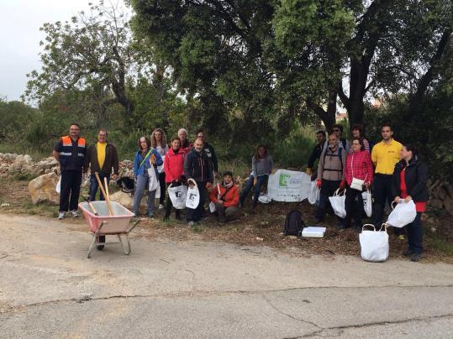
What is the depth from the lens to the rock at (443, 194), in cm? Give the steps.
Edges: (443, 186), (443, 200)
Actual size parallel to the image plane ≈ 29.9 cm
Size in the image = 200 - 186 = 14 px
Focal length ≈ 460 px
Distance from the camera = focal length * actual size / size in the image = 460 * 29.9 / 14 = 982.4 cm
